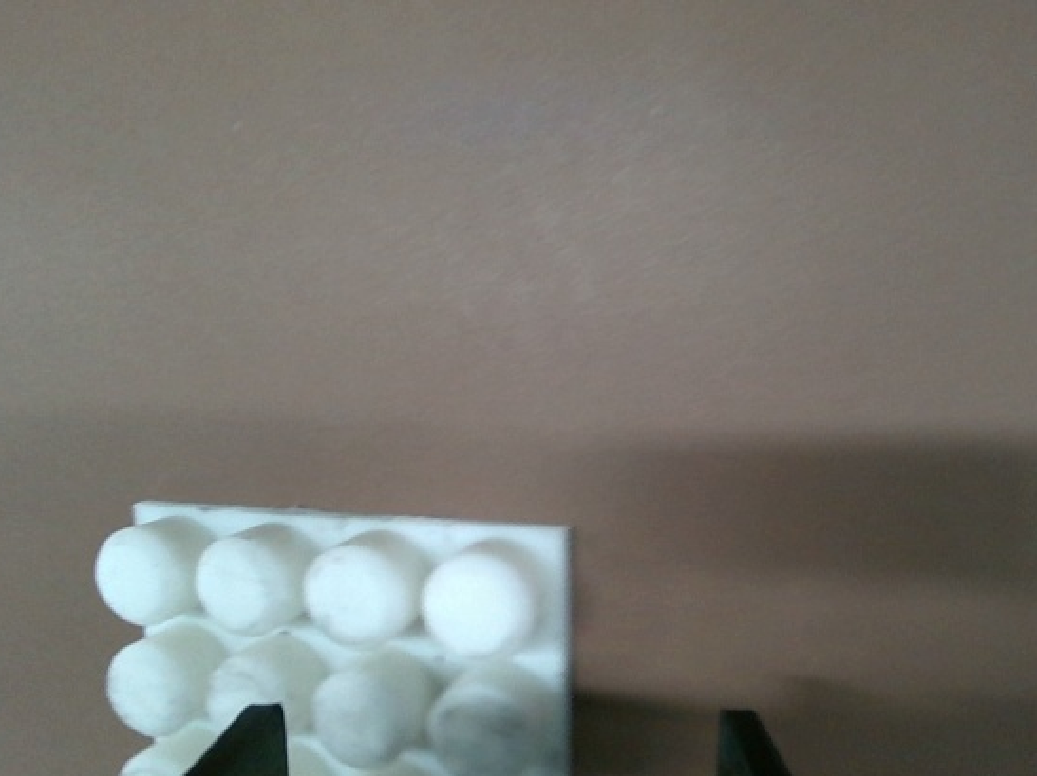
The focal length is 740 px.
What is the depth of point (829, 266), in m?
0.158
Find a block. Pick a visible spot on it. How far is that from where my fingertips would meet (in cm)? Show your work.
Where the fingertips would meet: pixel (509, 725), depth ~ 16.4 cm
Block: pixel (407, 640), depth ~ 18.3 cm
Forward = object depth - fingertip depth = 18.3 - 16.4 = 1.9 cm
Right of the fingertips ~ -2.7 cm
Down from the fingertips ~ -1.4 cm
Total distance = sqrt(forward**2 + right**2 + down**2) = sqrt(1.9**2 + (-2.7)**2 + (-1.4)**2) = 3.6 cm
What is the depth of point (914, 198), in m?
0.152
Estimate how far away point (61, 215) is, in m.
0.207
